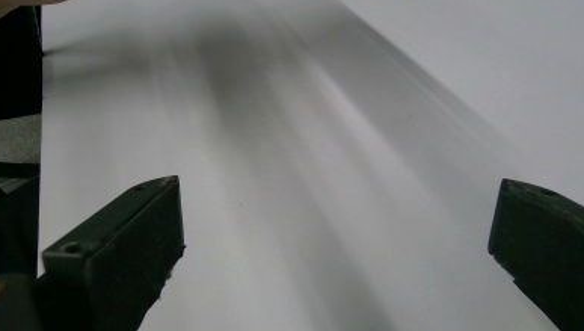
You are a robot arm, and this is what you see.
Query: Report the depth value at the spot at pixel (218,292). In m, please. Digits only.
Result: 0.181
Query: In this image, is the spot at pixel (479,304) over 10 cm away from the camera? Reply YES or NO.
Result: YES.
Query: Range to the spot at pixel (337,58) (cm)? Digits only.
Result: 26.4
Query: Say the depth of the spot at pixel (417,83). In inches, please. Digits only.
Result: 9.1
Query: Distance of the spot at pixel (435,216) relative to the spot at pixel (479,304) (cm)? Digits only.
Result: 4.6
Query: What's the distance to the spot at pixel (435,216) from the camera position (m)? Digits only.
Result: 0.177
